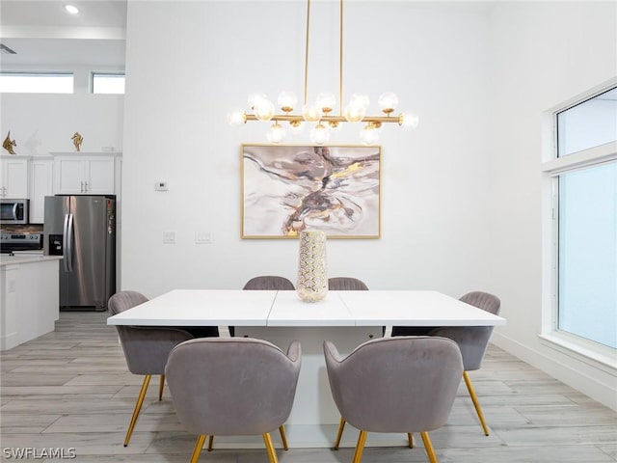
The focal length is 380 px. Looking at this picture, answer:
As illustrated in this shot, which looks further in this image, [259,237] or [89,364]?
[259,237]

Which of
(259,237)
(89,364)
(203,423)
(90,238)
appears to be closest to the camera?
(203,423)

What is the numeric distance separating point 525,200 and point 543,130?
627mm

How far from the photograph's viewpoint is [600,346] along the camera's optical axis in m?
2.79

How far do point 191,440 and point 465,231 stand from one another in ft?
10.9

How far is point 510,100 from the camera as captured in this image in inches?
149

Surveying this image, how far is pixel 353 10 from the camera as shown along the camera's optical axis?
414cm

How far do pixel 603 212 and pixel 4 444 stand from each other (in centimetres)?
409

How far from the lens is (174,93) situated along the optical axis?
4066mm

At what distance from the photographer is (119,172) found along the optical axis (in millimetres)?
5598

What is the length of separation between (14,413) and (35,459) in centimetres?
66

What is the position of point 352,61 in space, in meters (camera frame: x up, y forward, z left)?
(1.85, 4.13, -0.48)

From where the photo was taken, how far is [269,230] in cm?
404

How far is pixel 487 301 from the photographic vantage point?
2.33 metres

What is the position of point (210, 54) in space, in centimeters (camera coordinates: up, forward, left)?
(190, 409, 105)

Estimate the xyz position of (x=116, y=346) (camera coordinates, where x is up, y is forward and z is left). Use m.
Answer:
(-1.16, 3.84, 1.94)

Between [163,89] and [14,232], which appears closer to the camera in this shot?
[163,89]

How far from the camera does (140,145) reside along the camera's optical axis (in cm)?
405

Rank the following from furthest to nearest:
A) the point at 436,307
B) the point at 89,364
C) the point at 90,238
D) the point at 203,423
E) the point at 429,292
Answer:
the point at 90,238 → the point at 89,364 → the point at 429,292 → the point at 436,307 → the point at 203,423

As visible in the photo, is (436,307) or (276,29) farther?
(276,29)

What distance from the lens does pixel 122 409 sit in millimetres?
2486

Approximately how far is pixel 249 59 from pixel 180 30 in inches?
31.3

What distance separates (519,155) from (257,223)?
2667 millimetres
